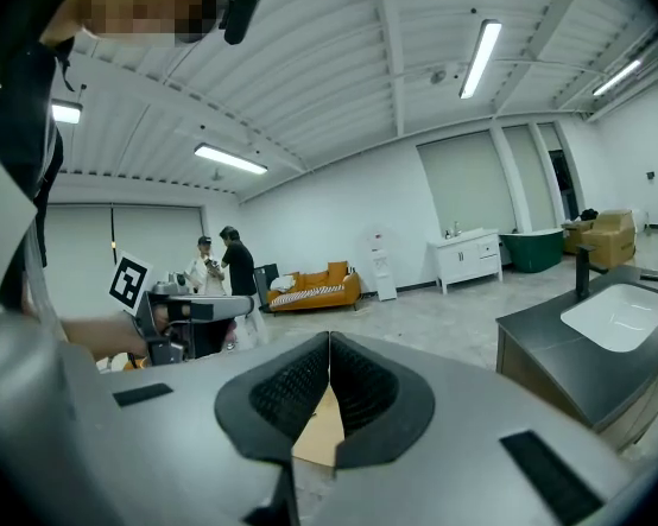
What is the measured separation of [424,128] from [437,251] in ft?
6.99

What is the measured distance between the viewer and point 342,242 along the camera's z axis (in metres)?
3.39

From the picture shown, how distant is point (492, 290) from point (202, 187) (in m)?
5.36

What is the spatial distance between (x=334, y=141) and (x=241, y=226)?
9.493ft

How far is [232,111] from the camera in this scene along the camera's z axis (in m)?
1.48

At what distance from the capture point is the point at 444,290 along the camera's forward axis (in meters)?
2.45

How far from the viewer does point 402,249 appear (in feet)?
9.94

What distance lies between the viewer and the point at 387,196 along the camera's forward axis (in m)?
2.96

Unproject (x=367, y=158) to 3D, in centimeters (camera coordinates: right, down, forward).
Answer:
(71.9, -194.0, 295.7)

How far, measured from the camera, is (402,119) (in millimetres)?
2054

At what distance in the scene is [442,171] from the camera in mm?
2646

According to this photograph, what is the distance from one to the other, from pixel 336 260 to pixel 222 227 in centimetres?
261.7

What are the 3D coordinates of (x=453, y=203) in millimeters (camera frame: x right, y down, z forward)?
(2211, -1020, 2680)

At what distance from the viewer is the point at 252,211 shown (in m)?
4.01

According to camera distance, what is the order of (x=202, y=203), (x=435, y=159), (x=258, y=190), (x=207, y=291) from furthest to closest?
(x=258, y=190) > (x=202, y=203) > (x=435, y=159) > (x=207, y=291)

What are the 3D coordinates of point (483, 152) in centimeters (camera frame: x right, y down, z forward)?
(288.8, -198.4, 229.6)

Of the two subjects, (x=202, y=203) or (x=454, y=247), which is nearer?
(x=454, y=247)

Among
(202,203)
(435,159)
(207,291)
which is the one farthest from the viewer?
(202,203)

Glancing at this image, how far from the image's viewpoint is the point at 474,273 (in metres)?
2.25

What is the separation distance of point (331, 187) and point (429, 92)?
7.554 ft

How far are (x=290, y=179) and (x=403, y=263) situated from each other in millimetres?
2855

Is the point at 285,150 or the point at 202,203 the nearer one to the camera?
the point at 285,150

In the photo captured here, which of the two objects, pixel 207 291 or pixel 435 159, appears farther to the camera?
pixel 435 159
